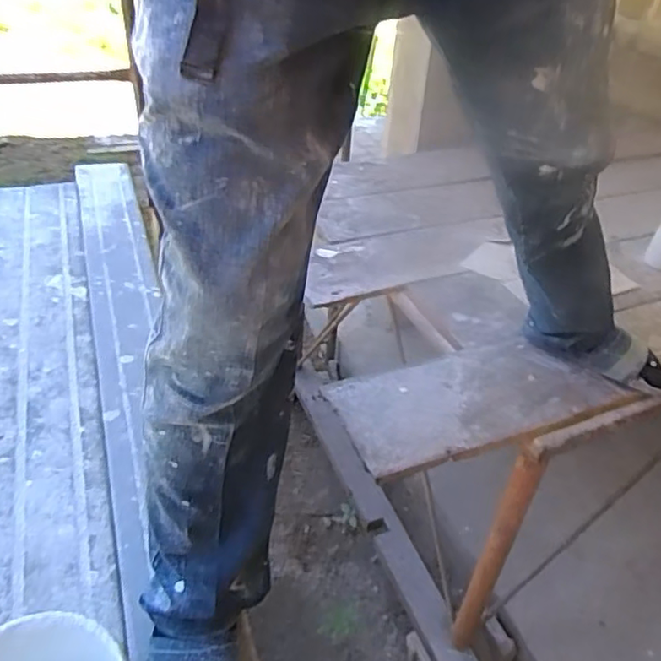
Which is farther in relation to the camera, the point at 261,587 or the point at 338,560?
the point at 338,560

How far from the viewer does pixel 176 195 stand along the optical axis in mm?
438

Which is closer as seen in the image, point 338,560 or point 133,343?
point 133,343

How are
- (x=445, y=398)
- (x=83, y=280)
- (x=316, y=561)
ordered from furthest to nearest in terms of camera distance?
1. (x=316, y=561)
2. (x=83, y=280)
3. (x=445, y=398)

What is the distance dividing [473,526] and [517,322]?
0.762 metres

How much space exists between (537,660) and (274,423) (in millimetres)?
1139

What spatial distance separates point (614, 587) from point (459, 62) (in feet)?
4.757

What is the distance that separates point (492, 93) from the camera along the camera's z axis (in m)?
0.585

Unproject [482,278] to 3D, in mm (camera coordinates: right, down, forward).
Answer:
(324, -112, 1249)

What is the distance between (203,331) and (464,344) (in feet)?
2.359

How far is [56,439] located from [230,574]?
46.3cm

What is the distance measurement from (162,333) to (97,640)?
0.984ft

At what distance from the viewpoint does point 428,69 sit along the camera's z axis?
5.540 ft

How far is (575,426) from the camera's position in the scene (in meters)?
0.958

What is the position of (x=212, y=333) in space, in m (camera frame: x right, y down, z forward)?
(-0.089, 0.002, 0.461)

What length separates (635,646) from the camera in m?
1.382

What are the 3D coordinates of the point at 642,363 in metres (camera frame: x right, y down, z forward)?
(0.537, 0.056, 1.000)

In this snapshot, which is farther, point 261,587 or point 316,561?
point 316,561

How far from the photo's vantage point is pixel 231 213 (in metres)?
0.433

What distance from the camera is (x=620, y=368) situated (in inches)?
39.69

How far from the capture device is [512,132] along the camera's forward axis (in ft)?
2.094

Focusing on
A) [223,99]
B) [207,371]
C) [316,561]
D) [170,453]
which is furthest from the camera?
[316,561]

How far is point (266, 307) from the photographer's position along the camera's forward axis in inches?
18.19
